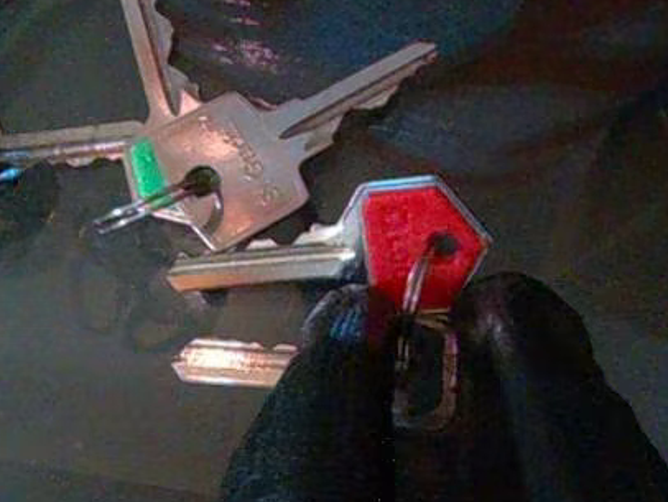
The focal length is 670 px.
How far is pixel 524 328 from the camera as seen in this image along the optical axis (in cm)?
8.0

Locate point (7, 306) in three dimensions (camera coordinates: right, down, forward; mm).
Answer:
(-58, 10, 122)

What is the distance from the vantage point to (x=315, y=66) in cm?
12.4

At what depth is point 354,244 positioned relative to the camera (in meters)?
0.100

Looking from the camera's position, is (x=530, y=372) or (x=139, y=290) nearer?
(x=530, y=372)

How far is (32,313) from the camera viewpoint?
12.2 cm

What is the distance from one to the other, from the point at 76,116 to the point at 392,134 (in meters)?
0.060

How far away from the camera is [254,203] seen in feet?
0.349

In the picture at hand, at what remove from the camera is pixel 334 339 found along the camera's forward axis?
0.084 metres

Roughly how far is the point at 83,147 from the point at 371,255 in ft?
0.176

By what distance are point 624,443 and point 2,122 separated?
0.393 ft

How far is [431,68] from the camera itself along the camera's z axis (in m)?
0.120

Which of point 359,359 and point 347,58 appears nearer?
point 359,359

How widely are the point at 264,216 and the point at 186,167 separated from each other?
0.051 ft

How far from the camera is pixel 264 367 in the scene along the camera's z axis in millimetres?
110

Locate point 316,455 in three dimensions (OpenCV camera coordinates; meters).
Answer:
(-0.002, 0.020, 0.064)

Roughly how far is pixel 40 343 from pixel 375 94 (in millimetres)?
73

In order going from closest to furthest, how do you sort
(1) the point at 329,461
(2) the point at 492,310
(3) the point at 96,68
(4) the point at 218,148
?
(1) the point at 329,461 → (2) the point at 492,310 → (4) the point at 218,148 → (3) the point at 96,68

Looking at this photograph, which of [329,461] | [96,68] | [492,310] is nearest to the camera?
[329,461]

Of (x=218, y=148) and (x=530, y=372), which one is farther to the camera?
(x=218, y=148)

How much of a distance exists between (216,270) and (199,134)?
23 millimetres

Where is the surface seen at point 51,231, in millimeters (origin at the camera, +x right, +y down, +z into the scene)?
(-52, -4, 125)

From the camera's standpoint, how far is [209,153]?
10.9 cm
